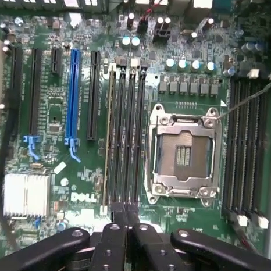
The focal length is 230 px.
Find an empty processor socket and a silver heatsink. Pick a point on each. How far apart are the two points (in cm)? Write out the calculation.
Empty processor socket: at (181, 153), depth ≈ 23.6 cm
Silver heatsink: at (28, 195), depth ≈ 23.2 cm
Gap across the image ≈ 16.3 cm
Depth gap = 23.6 − 23.2 = 0.4 cm
Total distance = √(gap across the image² + depth gap²) = √(16.3² + 0.4²) = 16.3 cm
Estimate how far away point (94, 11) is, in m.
0.236
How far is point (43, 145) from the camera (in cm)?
24.1
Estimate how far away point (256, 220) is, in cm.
22.1
